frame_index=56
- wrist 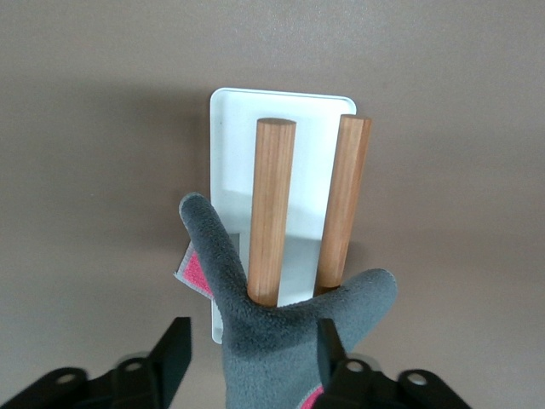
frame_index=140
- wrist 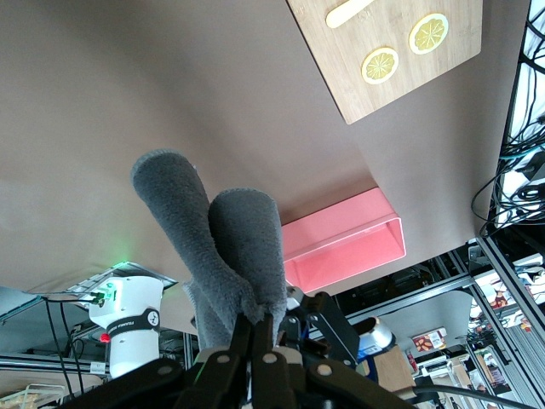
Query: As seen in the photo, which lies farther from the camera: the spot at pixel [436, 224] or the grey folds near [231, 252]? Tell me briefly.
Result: the spot at pixel [436, 224]
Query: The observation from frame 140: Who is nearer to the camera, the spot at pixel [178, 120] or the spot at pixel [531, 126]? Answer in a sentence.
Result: Pretty sure it's the spot at pixel [178, 120].
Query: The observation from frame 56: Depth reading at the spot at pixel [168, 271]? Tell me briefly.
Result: Roughly 292 millimeters.
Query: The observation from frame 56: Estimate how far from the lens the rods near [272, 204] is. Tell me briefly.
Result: Looks like 129 millimeters.
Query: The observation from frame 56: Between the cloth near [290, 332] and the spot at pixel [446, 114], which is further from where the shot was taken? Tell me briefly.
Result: the spot at pixel [446, 114]
